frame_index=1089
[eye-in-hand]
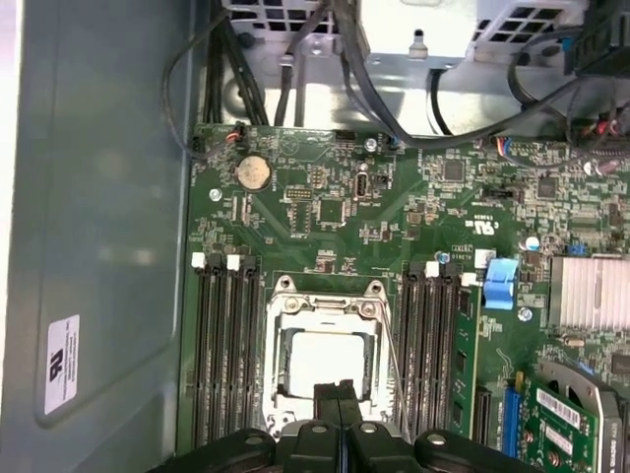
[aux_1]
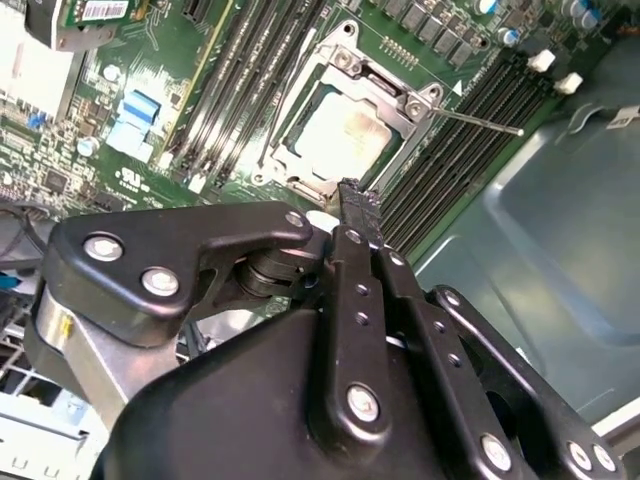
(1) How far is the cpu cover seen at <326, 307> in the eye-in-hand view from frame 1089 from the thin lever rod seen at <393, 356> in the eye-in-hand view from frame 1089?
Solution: 5.0 cm.
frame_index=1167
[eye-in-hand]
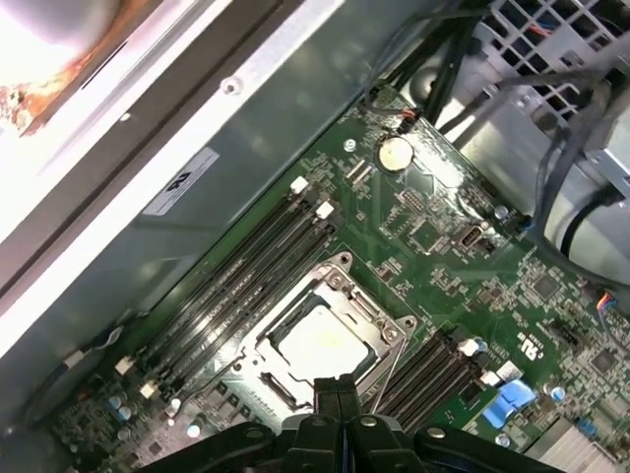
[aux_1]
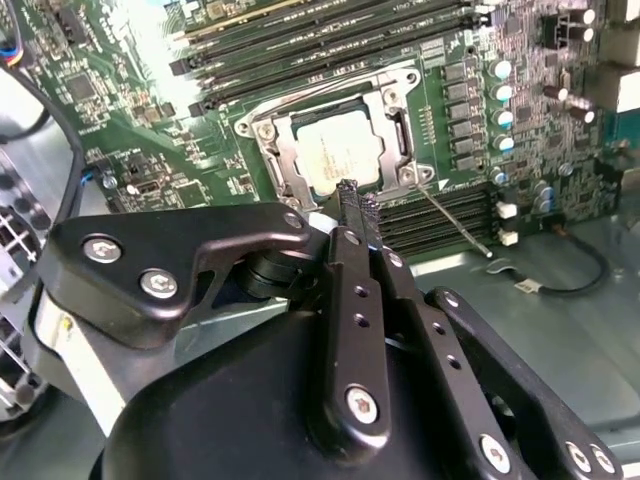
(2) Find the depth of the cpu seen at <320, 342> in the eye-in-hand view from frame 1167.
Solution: 23.2 cm.
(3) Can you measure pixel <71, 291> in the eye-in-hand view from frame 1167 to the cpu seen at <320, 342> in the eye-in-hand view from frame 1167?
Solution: 15.8 cm.
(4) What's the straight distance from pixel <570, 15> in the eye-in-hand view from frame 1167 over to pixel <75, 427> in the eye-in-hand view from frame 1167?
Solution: 36.0 cm.
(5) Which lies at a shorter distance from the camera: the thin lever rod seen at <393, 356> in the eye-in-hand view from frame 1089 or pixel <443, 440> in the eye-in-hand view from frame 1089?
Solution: Pixel <443, 440> in the eye-in-hand view from frame 1089.
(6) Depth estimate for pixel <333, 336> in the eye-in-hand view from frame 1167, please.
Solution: 23.2 cm.
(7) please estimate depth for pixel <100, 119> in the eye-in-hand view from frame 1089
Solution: 14.9 cm.
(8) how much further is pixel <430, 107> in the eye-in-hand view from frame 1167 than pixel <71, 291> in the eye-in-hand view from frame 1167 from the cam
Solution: 15.0 cm.
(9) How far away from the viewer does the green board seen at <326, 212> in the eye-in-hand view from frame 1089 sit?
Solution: 24.1 cm.
